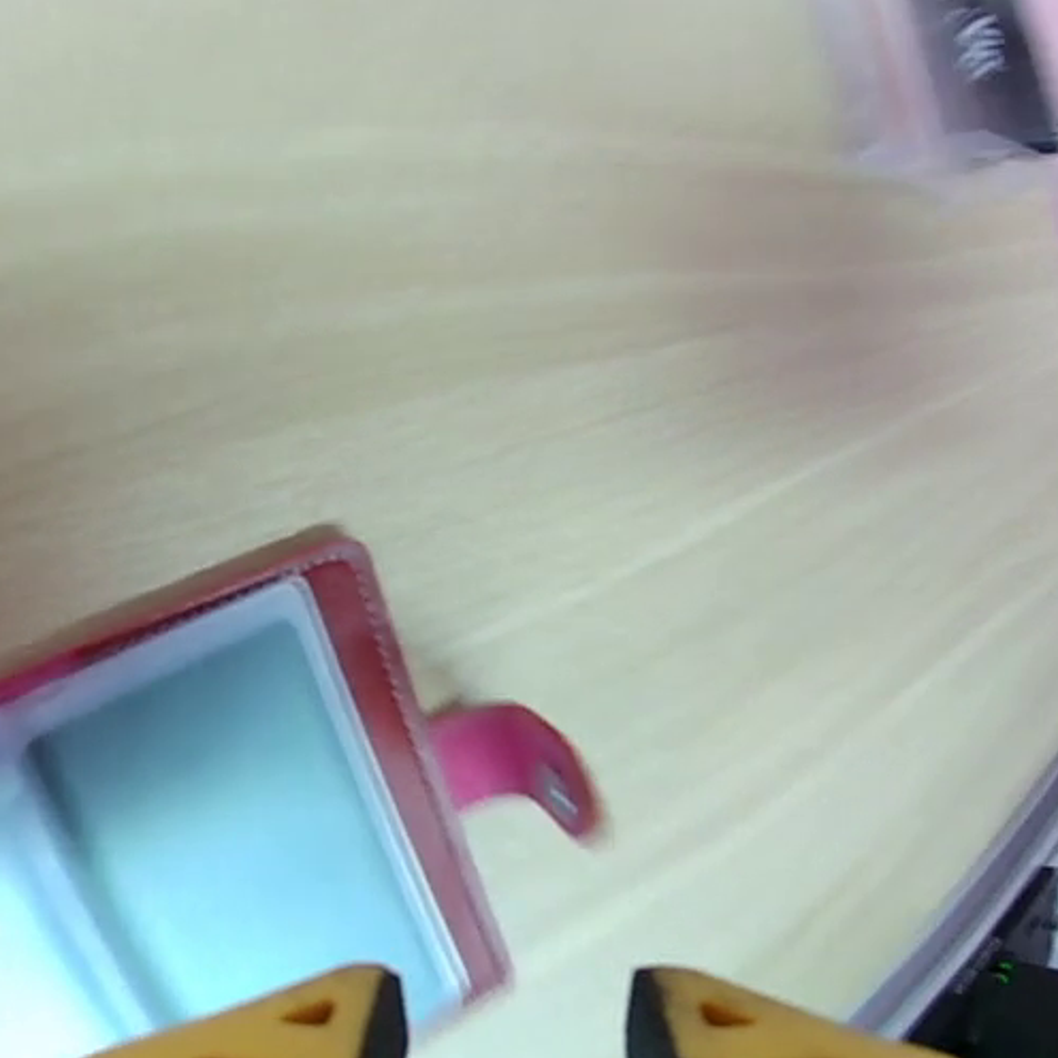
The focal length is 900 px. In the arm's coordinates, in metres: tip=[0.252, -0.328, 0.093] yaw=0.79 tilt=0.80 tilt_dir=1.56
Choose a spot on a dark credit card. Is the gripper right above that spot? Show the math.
Dark credit card: pixel (984, 50)
Going straight down, the gripper lands at: (265, 851)
Gap right in the picture ≈ 0.252 m
Gap up in the picture ≈ 0.260 m
Picture right, in the arm's axes = (cos(yaw), sin(yaw)) = (cos(0.79), sin(0.79)) = (0.704, 0.710)
Picture up, in the arm's axes = (-sin(yaw), cos(yaw)) = (-0.710, 0.704)
Move = gap right × picture right + gap up × picture up = 0.252 × (0.704, 0.710) + 0.260 × (-0.710, 0.704) = (-0.007, 0.362) m
Target = tip + move = (0.252, -0.328) + (-0.007, 0.362) = (0.245, 0.034) m
Length of the move = √((-0.007)² + 0.362²) = 0.362 m
Lined up (within 0.02 m)? 0.362 ≥ 0.02, so no
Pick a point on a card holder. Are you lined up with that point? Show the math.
Card holder: pixel (67, 832)
Going straight down, the gripper lands at: (265, 851)
Gap right in the picture ≈ -0.036 m
Gap up in the picture ≈ 0.007 m
Picture right, in the arm's axes = (cos(yaw), sin(yaw)) = (cos(0.79), sin(0.79)) = (0.704, 0.710)
Picture up, in the arm's axes = (-sin(yaw), cos(yaw)) = (-0.710, 0.704)
Move = gap right × picture right + gap up × picture up = -0.036 × (0.704, 0.710) + 0.007 × (-0.710, 0.704) = (-0.030, -0.021) m
Target = tip + move = (0.252, -0.328) + (-0.030, -0.021) = (0.222, -0.349) m
Length of the move = √((-0.030)² + (-0.021)²) = 0.037 m
Lined up (within 0.02 m)? 0.037 ≥ 0.02, so no
